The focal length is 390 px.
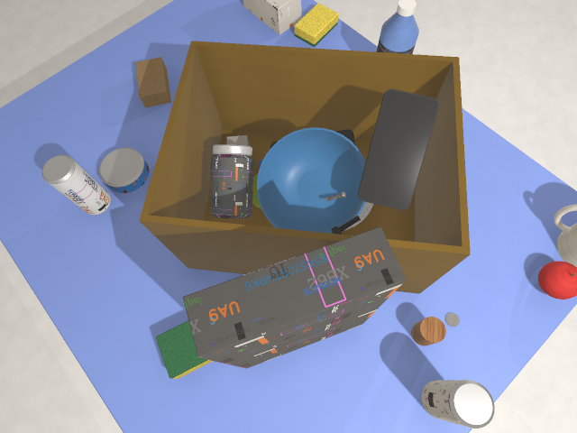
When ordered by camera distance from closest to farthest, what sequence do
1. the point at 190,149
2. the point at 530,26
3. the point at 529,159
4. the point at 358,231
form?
1. the point at 190,149
2. the point at 358,231
3. the point at 529,159
4. the point at 530,26

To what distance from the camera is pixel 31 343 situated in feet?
4.557

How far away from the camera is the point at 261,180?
606 mm

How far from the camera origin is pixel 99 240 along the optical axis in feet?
2.357

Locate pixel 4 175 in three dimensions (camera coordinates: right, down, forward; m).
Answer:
(-0.566, -0.082, 0.781)

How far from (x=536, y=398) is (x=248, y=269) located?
1167 mm

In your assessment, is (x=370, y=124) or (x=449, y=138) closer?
(x=449, y=138)

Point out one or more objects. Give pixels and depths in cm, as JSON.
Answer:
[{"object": "box", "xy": [294, 301], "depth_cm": 35.5}, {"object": "cylinder", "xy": [428, 331], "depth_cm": 58.3}, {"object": "jar", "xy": [232, 181], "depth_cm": 62.0}, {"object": "phone", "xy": [398, 149], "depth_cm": 53.8}]

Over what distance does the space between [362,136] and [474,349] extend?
1.375ft

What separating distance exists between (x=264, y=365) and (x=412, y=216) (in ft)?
1.189

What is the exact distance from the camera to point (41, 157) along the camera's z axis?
0.794m

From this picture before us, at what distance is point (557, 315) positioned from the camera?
63.5cm

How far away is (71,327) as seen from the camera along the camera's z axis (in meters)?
0.659

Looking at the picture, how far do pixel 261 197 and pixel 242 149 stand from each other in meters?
0.085

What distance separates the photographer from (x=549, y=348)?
1313 millimetres

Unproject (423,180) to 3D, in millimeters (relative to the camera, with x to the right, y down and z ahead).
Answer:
(230, -61, 671)

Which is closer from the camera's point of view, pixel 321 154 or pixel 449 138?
pixel 449 138

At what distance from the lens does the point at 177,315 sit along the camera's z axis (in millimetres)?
660
